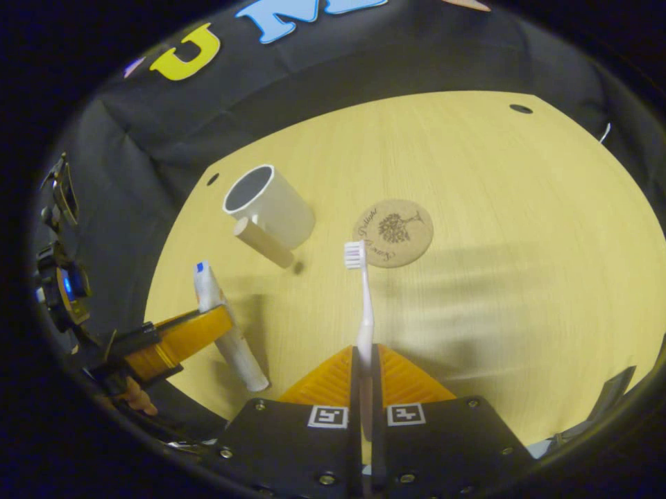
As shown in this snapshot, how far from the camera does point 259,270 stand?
0.928 ft

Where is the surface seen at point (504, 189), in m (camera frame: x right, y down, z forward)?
(0.197, -0.084, 0.197)

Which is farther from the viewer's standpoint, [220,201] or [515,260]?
[220,201]

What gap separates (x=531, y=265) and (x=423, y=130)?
0.996ft

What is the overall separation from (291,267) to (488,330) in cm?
22.1

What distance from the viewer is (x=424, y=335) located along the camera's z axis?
0.164 metres

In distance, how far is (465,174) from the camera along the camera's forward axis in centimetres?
23.0

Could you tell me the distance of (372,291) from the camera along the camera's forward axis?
206 millimetres

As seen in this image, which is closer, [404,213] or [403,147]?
[404,213]

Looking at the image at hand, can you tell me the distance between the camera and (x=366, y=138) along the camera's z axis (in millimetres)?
355

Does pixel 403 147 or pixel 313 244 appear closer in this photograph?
pixel 313 244

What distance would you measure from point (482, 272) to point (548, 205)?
0.138 meters

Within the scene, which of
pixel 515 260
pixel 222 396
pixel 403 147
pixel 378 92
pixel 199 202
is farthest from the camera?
pixel 199 202

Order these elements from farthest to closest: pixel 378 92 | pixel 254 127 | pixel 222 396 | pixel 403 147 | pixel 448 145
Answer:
pixel 254 127 → pixel 378 92 → pixel 403 147 → pixel 448 145 → pixel 222 396

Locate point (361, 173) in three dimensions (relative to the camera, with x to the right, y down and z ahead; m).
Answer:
(0.039, -0.124, 0.302)

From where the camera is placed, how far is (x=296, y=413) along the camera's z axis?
0.062 metres

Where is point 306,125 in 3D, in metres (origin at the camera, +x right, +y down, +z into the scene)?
(-0.084, -0.379, 0.515)

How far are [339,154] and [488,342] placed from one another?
1.210 ft

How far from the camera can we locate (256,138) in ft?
2.119

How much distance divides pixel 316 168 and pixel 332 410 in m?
0.371

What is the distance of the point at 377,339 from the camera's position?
7.06 inches

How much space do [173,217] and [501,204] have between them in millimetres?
1131

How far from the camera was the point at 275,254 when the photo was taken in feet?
0.702
